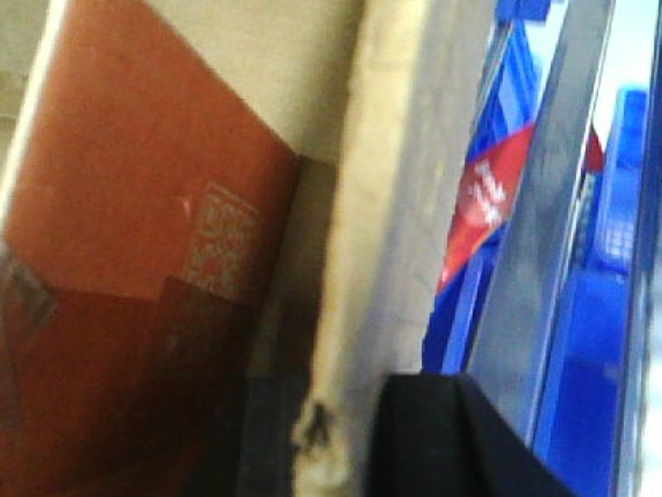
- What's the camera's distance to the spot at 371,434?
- 3.6 inches
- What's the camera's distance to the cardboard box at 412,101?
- 3.5 inches
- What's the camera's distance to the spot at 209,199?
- 6.2 inches
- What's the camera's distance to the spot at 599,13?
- 23.7 inches
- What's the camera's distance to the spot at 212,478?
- 3.4 inches
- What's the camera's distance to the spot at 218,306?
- 6.9 inches
